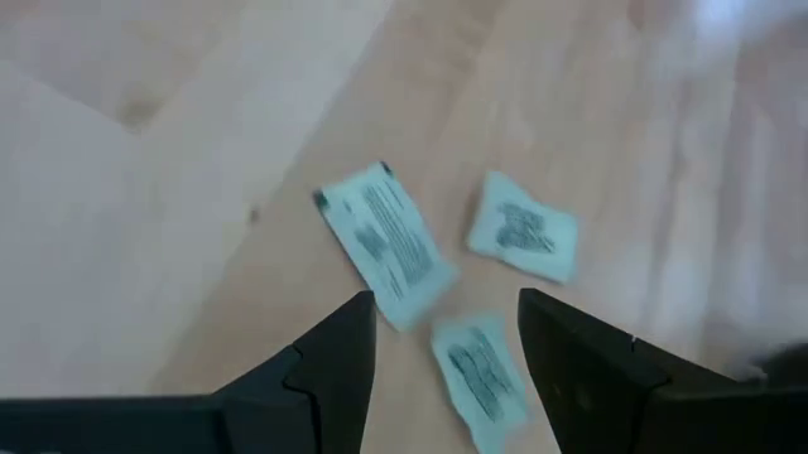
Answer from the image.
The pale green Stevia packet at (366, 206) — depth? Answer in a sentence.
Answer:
The pale green Stevia packet at (366, 206) sits about 16 cm away.
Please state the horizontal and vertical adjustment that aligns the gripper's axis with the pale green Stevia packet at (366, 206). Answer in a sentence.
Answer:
Adjust 3 cm left and 1 cm up.
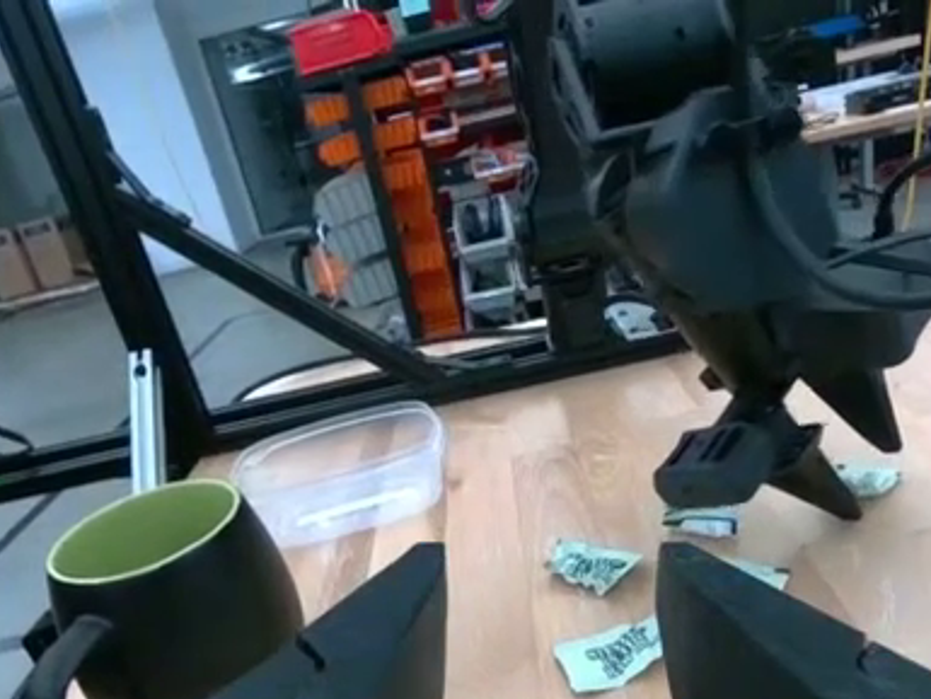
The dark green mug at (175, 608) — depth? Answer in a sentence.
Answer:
The dark green mug at (175, 608) sits about 32 cm away.
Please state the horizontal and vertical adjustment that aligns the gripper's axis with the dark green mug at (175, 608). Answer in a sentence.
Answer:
Adjust 13 cm left and 12 cm down.
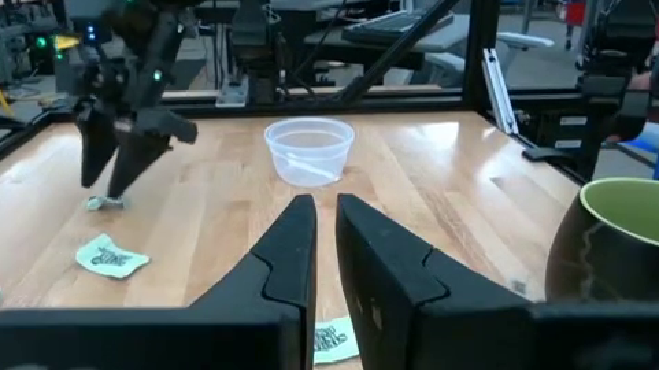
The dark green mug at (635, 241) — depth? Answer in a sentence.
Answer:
The dark green mug at (635, 241) sits about 23 cm away.
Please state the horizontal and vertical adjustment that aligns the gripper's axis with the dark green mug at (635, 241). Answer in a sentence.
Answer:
Adjust 17 cm right and 8 cm down.
